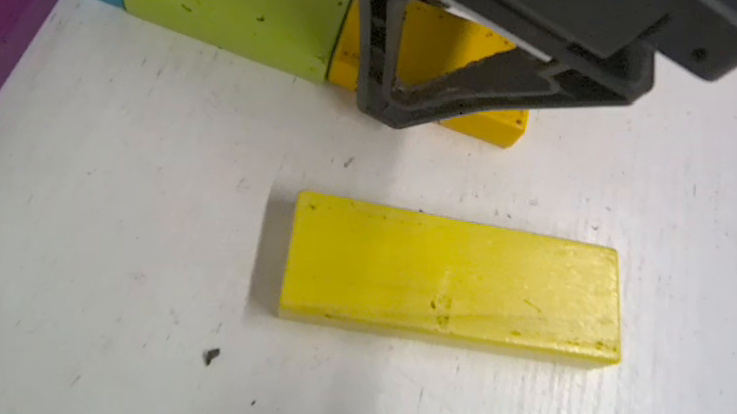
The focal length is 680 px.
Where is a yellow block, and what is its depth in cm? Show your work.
Position in the image: (382, 267)
Edge pixels: (289, 252), (620, 309)
Apparent size = √((620 - 289)² + (309 - 252)²) = 336 px
Real size ≈ 8.9 cm
Distance from the camera = focal length · real size / apparent size = 680 · 8.9 / 336 = 18.0 cm
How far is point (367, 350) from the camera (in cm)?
17.7
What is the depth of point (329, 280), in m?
0.169
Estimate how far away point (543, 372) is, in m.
0.185
